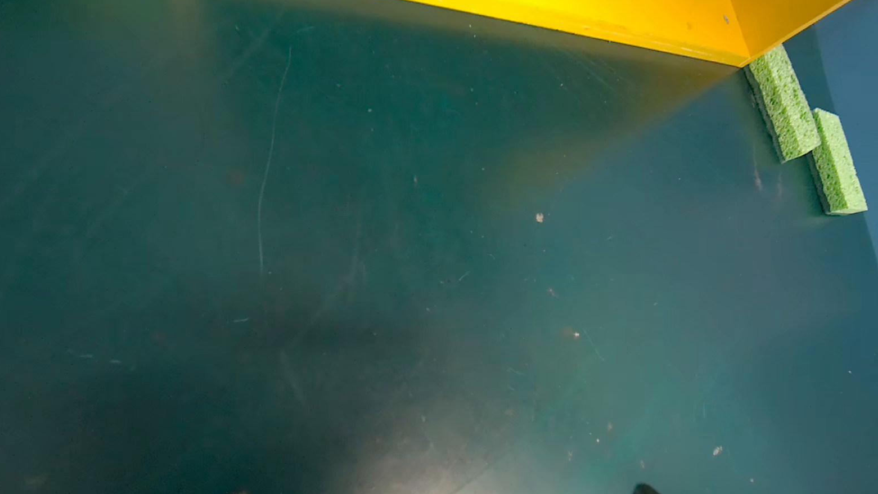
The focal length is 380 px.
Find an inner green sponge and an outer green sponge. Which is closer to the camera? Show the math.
Inner green sponge: at (831, 158), depth ≈ 41.7 cm
Outer green sponge: at (770, 72), depth ≈ 37.8 cm
Depths: 37.8 < 41.7
Answer: outer green sponge
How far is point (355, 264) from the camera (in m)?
0.150
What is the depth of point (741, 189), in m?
0.333
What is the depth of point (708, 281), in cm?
27.6
